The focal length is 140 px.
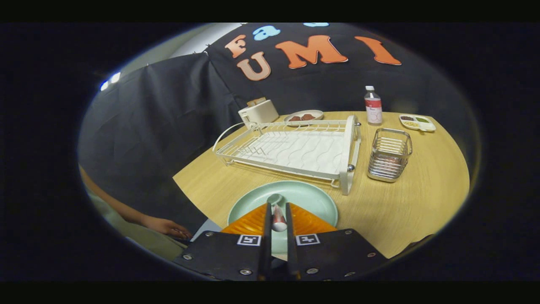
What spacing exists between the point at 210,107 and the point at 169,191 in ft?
2.960

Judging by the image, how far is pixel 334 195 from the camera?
0.258 meters

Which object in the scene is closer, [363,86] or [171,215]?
[363,86]

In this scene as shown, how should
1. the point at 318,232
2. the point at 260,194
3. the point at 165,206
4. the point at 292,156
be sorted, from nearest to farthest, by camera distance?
the point at 318,232 → the point at 260,194 → the point at 292,156 → the point at 165,206

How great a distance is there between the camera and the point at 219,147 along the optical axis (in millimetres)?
762

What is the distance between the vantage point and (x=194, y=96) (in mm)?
947

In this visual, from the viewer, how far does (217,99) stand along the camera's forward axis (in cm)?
108.9

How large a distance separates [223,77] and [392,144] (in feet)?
4.328

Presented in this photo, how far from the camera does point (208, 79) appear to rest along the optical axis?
38.49 inches

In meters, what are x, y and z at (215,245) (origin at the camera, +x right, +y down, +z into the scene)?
(-0.036, 0.062, 0.063)

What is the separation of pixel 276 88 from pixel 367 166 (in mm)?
804

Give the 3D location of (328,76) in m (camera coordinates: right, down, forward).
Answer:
(0.294, -0.503, 0.579)

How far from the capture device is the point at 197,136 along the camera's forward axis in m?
1.039

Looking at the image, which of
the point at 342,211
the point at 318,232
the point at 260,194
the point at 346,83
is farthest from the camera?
the point at 346,83

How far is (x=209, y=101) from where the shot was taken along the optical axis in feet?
3.488

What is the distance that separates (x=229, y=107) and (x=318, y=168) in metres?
1.123

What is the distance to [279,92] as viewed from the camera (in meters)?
0.840

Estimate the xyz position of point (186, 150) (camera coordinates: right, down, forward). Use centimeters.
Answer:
(-71.9, -6.6, 97.3)

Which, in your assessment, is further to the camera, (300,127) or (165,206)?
(165,206)

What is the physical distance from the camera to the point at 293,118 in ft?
2.298

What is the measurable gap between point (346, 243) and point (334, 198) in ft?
0.682

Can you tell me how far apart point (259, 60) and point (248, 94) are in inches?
14.08
